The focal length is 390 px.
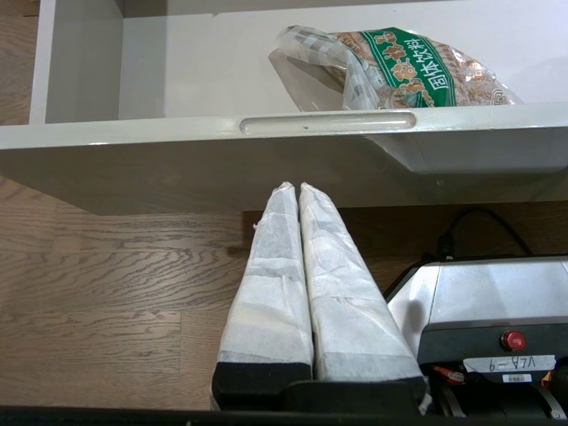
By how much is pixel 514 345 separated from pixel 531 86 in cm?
36.6

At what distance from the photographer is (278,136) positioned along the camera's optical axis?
10.69 inches

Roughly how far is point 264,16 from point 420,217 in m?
0.554

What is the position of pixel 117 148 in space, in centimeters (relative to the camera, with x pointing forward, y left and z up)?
(27.7, 12.3, 4.8)

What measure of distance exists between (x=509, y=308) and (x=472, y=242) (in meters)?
0.296

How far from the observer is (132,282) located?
0.844m

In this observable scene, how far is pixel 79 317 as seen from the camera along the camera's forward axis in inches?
32.50

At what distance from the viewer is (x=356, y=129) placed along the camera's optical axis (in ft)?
0.895

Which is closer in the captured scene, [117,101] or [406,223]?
[117,101]

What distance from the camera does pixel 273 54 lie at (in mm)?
523

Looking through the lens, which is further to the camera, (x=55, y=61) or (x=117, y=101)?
(x=117, y=101)

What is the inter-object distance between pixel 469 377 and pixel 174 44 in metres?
0.644

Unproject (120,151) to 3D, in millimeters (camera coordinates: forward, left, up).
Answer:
(282, 123, 47)

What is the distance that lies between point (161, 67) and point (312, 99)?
0.211m

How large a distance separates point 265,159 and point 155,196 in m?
0.159

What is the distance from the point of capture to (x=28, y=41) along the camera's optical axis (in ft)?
3.200

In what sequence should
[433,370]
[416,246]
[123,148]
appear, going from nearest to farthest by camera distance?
1. [123,148]
2. [433,370]
3. [416,246]

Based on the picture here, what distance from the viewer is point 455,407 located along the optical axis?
1.882 feet

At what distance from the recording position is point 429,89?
0.423 metres

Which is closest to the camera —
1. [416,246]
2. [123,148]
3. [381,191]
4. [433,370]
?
[123,148]

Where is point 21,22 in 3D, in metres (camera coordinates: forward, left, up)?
(0.997, 0.710, 0.516)

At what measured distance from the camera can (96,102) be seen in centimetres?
43.6

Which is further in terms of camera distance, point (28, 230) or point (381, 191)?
point (28, 230)
